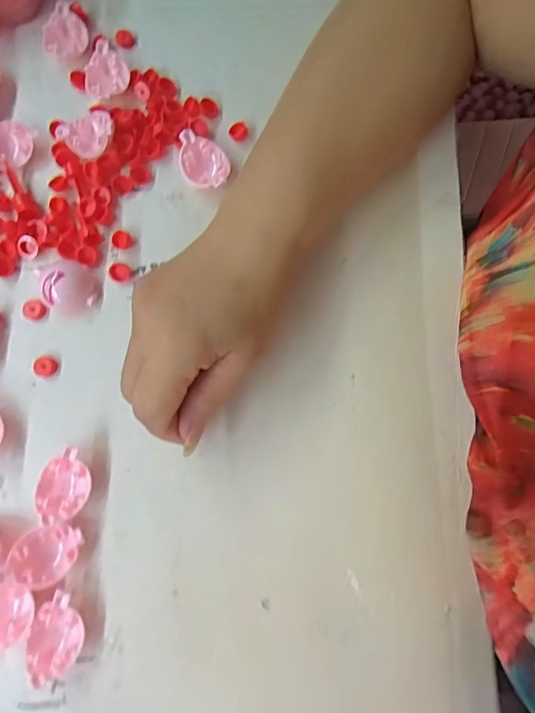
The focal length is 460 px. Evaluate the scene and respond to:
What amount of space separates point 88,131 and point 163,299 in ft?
0.497

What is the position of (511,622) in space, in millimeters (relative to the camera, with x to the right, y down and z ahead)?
(114, 123, 225)

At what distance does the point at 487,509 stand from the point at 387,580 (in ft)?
0.230

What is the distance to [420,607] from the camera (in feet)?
0.840

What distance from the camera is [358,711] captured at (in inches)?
9.97

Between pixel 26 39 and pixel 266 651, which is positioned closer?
pixel 266 651

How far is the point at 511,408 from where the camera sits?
0.815 ft

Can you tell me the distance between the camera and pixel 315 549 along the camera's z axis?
0.862 feet

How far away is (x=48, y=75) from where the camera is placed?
0.305 m

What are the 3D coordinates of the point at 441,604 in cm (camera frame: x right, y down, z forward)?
(9.2, 13.0, 25.5)

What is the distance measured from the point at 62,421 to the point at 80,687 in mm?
138

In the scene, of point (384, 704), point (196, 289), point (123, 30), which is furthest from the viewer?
point (123, 30)

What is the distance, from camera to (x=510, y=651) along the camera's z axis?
22.9 centimetres

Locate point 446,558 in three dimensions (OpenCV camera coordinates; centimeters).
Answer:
(9.8, 10.9, 26.2)

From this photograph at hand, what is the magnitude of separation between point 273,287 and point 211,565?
157 millimetres

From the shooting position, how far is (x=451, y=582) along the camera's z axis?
10.16 inches

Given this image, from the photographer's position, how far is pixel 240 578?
26.2 centimetres

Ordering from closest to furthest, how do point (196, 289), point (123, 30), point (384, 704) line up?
1. point (196, 289)
2. point (384, 704)
3. point (123, 30)

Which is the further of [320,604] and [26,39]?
[26,39]

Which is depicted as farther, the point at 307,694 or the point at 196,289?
the point at 307,694

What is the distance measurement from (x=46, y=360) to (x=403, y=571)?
237mm

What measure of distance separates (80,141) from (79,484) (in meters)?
0.208

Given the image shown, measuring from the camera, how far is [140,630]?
261 mm
